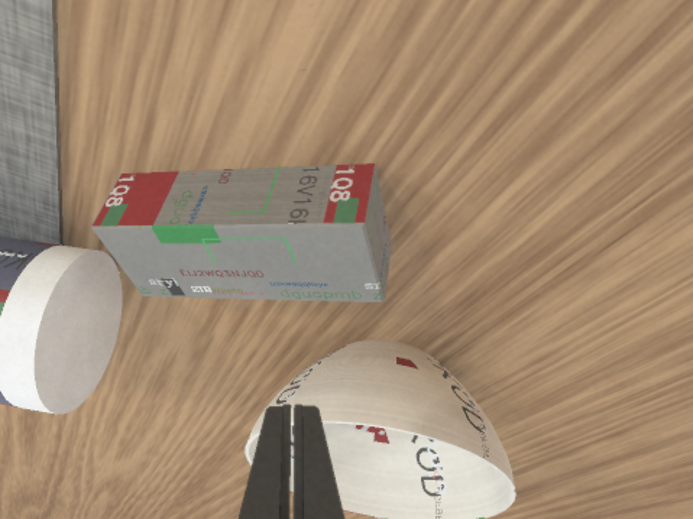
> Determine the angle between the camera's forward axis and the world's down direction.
54 degrees
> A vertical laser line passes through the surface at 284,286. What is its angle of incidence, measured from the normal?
0 degrees
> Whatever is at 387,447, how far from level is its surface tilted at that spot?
55 degrees
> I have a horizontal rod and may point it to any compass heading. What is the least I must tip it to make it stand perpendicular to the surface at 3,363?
55 degrees
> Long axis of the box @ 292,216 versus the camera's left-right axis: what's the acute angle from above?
11 degrees
